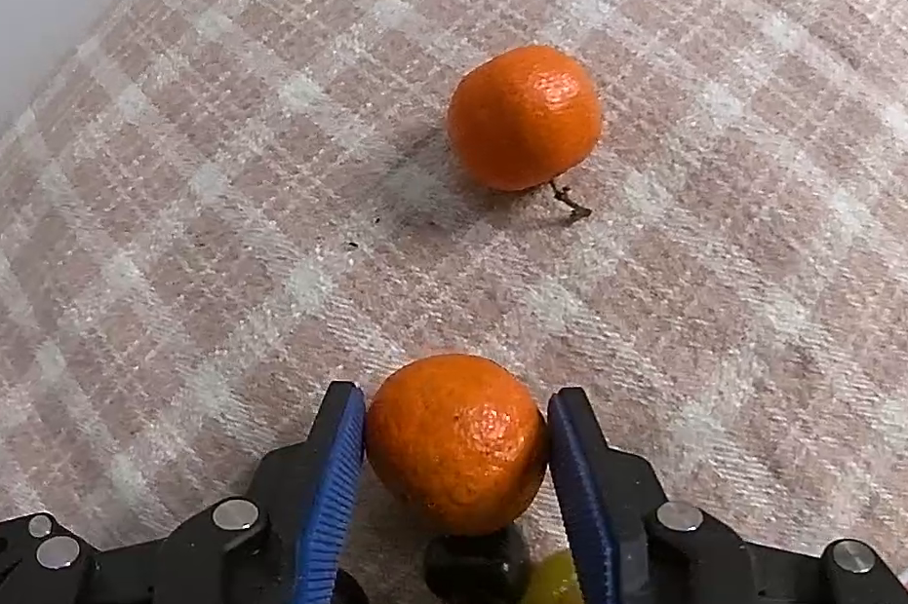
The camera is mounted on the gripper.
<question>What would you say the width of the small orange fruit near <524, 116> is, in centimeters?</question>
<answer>The small orange fruit near <524, 116>: about 3.7 centimeters.</answer>
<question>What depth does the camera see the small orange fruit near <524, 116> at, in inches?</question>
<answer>5.1 inches from the camera.</answer>
